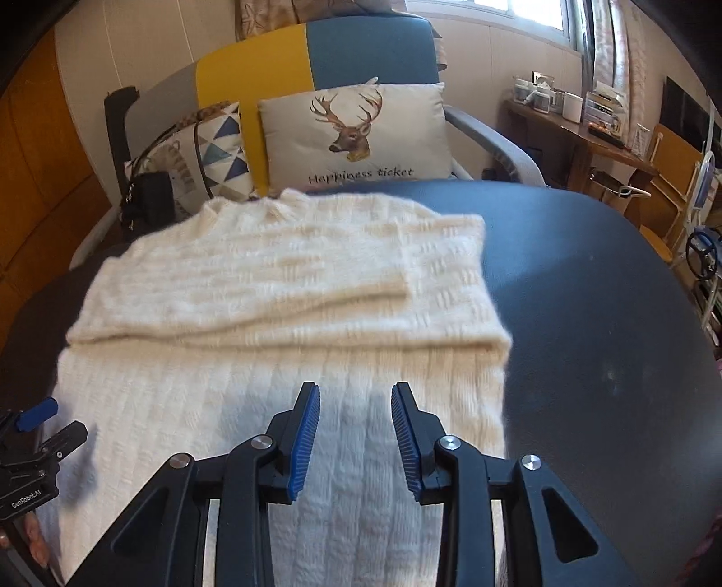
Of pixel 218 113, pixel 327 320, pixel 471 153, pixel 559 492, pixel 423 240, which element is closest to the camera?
pixel 559 492

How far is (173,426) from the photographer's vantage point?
0.480ft

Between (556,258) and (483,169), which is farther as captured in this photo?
(483,169)

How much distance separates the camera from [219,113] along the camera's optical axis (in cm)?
55.0

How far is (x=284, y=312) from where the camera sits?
18.4 centimetres

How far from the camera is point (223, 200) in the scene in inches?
12.45

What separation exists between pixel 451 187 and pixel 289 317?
0.265 m

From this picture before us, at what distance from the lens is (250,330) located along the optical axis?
0.183 m

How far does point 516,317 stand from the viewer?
0.183m

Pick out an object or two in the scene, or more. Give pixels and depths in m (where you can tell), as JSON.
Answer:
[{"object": "black bag", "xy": [149, 203], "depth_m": 0.566}, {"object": "deer cushion", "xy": [357, 136], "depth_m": 0.586}, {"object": "triangle-pattern cushion", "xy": [217, 149], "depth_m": 0.594}, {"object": "dark table", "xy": [609, 316]}]

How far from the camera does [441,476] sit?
69 millimetres

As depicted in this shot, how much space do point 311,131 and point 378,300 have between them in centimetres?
61.7

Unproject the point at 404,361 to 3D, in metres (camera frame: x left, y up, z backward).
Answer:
(-0.030, -0.027, -0.164)

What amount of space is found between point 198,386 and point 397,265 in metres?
0.162

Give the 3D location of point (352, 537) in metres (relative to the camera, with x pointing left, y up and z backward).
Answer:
(0.001, -0.108, -0.103)

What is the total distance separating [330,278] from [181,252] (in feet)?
0.566

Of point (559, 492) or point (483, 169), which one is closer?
point (559, 492)

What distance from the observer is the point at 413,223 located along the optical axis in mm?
227
